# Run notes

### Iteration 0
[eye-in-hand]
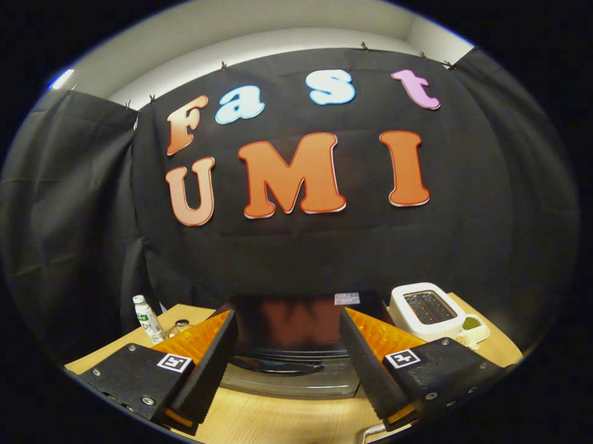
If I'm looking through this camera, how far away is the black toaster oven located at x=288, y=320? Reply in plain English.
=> Its depth is about 27.8 centimeters.
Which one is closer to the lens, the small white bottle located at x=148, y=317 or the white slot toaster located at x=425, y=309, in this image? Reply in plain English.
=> It's the white slot toaster.
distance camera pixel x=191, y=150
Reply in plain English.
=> 71.0 centimeters from the camera.

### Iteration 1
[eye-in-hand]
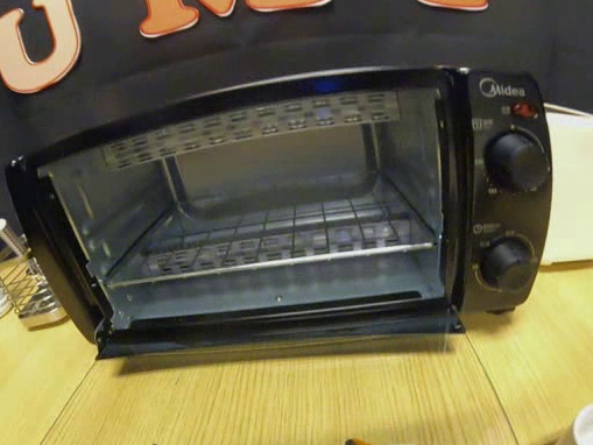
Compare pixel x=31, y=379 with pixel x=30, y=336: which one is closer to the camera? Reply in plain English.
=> It looks like pixel x=31, y=379 is nearer.
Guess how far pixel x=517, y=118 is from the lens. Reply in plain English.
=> 17.6 centimeters from the camera.
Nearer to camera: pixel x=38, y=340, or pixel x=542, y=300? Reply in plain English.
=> It looks like pixel x=542, y=300 is nearer.
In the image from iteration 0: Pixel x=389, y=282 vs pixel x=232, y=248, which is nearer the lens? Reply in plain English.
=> Pixel x=389, y=282, it seems.
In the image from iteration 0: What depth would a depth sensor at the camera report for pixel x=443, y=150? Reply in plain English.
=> Close to 52.7 centimeters.
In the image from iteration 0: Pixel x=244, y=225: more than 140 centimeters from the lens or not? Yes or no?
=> No.
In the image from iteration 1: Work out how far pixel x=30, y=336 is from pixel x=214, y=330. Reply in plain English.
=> It's about 22.4 centimeters.
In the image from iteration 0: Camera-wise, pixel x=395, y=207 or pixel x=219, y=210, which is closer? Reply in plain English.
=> pixel x=395, y=207
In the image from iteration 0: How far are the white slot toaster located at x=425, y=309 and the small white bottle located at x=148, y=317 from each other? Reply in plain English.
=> ~61.2 centimeters
